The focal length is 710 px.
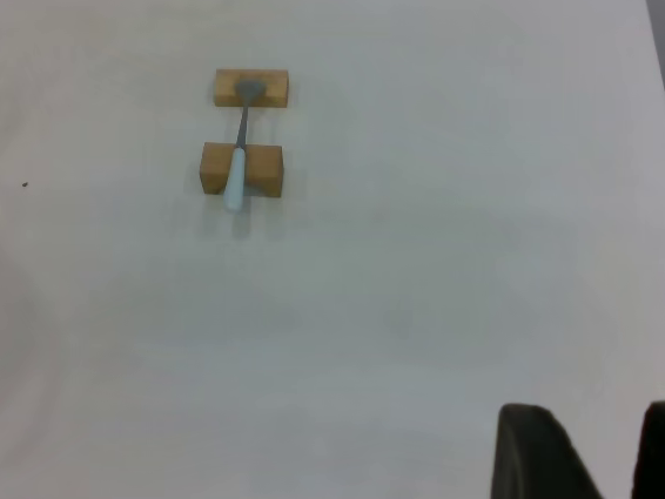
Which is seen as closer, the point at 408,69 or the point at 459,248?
the point at 459,248

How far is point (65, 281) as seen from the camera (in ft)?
1.685

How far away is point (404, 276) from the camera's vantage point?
0.522 m

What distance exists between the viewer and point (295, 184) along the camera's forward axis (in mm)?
561

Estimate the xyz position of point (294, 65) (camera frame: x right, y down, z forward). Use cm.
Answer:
(-3.3, -16.1, 62.4)

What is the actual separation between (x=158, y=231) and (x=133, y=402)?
13.2 centimetres

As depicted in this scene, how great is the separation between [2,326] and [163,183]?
157mm

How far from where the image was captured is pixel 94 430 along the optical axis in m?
0.460

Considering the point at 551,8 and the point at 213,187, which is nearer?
the point at 213,187

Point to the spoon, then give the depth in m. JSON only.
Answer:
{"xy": [240, 163], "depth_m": 0.533}

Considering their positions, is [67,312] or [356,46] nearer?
[67,312]

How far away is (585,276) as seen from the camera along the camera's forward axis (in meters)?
0.527

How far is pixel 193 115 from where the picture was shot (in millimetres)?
593

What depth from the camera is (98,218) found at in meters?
0.541

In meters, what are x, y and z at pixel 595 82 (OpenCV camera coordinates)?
(0.222, -0.141, 0.621)

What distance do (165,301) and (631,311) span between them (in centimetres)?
33.0

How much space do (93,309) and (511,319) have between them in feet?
0.968

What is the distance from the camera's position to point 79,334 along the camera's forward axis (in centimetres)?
49.3
